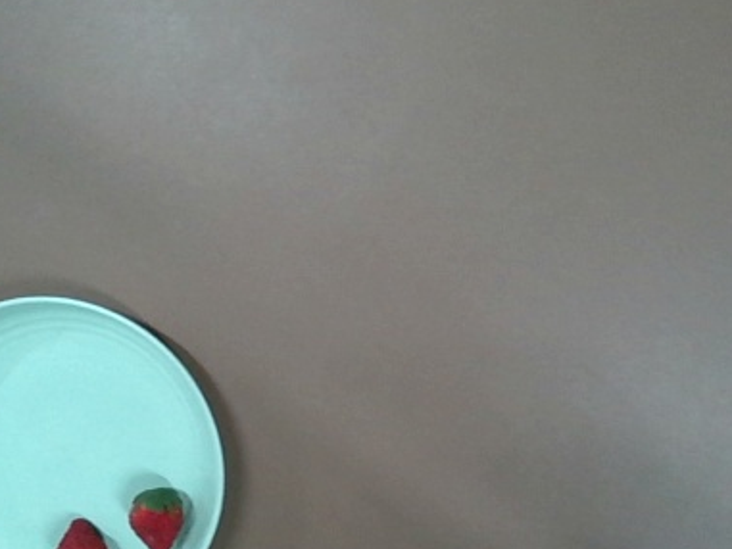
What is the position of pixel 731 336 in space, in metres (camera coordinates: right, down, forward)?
(0.199, 0.035, 0.418)

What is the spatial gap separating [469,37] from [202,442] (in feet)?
0.876

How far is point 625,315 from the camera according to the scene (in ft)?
1.373

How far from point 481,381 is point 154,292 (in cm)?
19.3

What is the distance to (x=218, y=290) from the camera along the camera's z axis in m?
0.423

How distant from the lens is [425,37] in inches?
16.20

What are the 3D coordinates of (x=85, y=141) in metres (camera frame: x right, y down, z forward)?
(-0.158, -0.075, 0.419)

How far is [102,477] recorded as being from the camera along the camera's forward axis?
42.6 centimetres

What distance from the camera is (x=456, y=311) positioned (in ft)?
1.380

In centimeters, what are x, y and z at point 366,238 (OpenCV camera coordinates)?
(-0.1, -1.9, 41.9)

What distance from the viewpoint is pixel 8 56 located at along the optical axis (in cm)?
41.6

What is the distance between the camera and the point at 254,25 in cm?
41.3

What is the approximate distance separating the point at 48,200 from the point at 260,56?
145mm

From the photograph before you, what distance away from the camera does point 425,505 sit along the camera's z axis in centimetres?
42.7

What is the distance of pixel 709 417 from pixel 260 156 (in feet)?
0.950

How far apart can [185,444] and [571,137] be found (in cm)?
27.5

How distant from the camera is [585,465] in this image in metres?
0.424

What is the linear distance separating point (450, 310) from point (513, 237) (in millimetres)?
52
